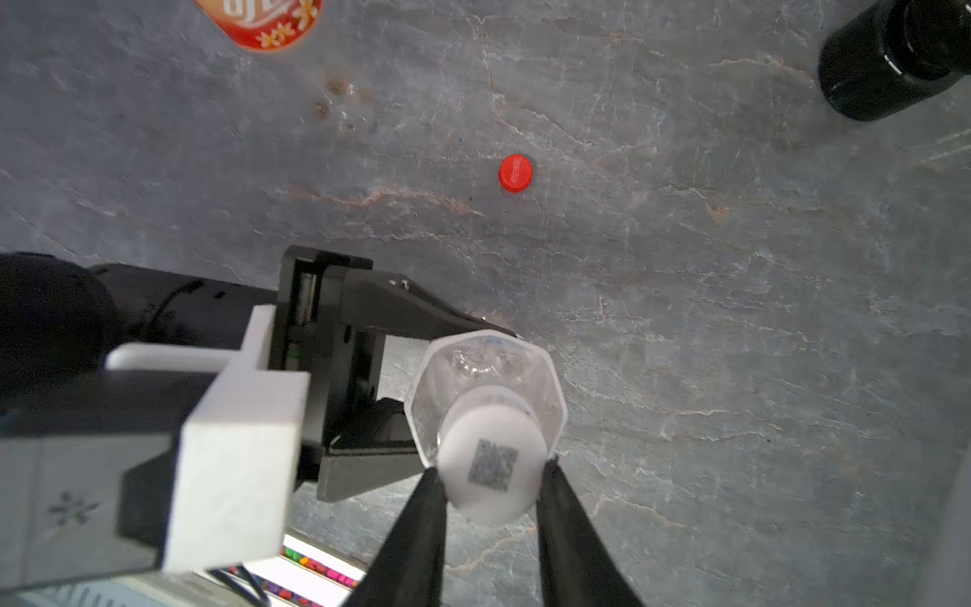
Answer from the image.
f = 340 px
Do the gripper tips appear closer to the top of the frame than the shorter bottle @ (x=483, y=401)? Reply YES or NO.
NO
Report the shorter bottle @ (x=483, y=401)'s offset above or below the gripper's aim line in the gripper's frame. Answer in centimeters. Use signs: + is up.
2.3
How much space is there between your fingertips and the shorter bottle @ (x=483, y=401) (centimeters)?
2.4
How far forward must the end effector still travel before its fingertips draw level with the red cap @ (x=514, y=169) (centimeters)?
24.9
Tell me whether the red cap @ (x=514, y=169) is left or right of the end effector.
right
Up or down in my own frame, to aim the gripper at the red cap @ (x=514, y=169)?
up
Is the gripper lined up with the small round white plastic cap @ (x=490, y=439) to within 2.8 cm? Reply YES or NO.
YES
